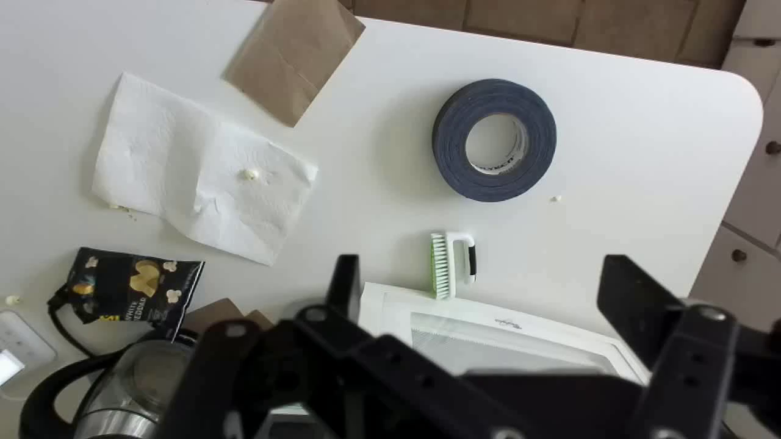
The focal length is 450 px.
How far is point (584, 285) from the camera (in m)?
0.694
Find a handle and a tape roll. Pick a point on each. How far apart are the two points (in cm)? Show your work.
Handle: pixel (39, 416), depth ≈ 55.7 cm
Tape roll: pixel (492, 96), depth ≈ 55.5 cm
Difference in the image plane ≈ 68.8 cm
Depth difference = 55.7 − 55.5 = 0.2 cm
Total distance = √(difference in the image plane² + depth difference²) = √(68.8² + 0.2²) = 68.8 cm
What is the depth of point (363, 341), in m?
0.098
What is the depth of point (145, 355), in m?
0.672
